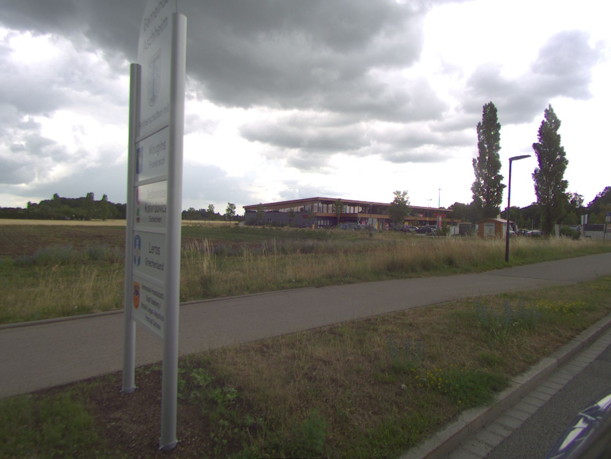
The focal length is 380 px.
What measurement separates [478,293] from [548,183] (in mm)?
45661

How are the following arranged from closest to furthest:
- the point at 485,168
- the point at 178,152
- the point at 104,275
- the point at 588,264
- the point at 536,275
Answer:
the point at 178,152, the point at 104,275, the point at 536,275, the point at 588,264, the point at 485,168

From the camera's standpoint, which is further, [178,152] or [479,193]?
[479,193]

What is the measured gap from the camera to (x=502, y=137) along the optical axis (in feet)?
167

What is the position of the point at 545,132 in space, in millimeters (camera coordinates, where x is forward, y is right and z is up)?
(46005, 28091, 10954)

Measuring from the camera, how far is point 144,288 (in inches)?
305

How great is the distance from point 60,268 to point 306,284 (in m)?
9.51

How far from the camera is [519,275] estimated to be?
454 inches

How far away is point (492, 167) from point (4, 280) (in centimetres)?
5275

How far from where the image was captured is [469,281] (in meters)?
10.2

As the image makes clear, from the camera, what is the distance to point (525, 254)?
58.0 feet

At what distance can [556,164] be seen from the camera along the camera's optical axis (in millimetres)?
44766

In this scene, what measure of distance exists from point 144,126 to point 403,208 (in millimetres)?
60425

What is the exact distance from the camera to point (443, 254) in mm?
13128

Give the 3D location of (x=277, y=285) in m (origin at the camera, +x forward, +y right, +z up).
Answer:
(8.32, -0.63, -1.17)

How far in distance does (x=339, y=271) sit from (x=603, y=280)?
6.72 meters

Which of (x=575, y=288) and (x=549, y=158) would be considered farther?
(x=549, y=158)

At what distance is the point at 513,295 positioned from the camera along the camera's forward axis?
7.41 metres

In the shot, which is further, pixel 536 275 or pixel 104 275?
pixel 536 275

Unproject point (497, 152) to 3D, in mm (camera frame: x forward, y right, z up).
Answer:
(51277, 25202, 9765)

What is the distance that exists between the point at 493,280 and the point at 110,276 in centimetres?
1065

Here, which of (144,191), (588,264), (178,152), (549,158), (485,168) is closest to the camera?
(178,152)

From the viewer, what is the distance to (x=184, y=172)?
7.29 ft
